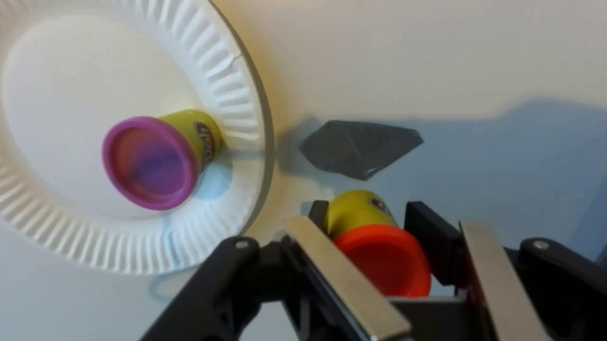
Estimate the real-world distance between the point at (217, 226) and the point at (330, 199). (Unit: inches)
3.2 inches
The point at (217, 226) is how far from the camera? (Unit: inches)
9.7 inches
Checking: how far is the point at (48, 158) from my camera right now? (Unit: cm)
25.3 centimeters
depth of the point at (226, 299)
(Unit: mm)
95 millimeters
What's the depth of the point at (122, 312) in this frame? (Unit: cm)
31.5 centimeters
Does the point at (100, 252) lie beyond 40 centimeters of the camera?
nope
